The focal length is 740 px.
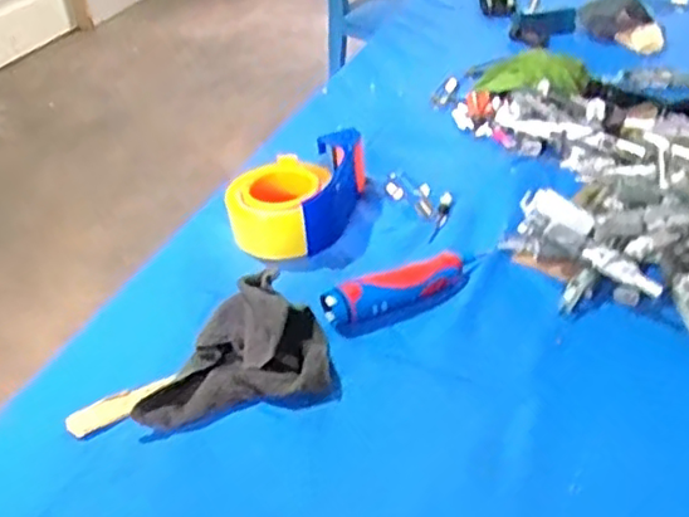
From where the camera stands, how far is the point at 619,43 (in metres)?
1.029

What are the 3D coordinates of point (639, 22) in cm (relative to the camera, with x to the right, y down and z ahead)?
(40.3, -32.4, 103.8)

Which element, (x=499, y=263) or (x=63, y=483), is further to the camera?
(x=499, y=263)

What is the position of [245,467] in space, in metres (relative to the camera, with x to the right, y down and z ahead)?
(-0.068, 0.144, 0.511)

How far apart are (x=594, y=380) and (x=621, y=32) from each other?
2.157ft

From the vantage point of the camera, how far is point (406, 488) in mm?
481

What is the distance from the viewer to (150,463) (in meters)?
0.512

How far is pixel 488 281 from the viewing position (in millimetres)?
644

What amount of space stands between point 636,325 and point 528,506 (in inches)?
7.99

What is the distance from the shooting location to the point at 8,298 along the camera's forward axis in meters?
1.758

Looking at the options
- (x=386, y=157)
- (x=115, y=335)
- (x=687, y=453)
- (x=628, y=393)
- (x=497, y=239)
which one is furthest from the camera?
(x=386, y=157)

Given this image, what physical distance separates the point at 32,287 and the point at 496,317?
1.472 m

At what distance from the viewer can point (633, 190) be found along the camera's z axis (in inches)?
25.70

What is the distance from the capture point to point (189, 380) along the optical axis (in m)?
0.553

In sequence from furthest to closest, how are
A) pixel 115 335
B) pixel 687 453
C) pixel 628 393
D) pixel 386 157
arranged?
pixel 386 157 → pixel 115 335 → pixel 628 393 → pixel 687 453

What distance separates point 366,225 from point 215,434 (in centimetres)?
28.0

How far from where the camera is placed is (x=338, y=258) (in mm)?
691

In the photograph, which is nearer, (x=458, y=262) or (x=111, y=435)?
(x=111, y=435)

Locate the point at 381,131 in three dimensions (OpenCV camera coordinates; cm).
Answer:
(4.3, -14.9, 87.9)

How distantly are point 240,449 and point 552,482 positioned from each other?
0.210 m

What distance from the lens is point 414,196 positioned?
0.756m

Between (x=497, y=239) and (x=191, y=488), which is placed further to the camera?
(x=497, y=239)

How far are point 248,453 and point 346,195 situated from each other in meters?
0.311
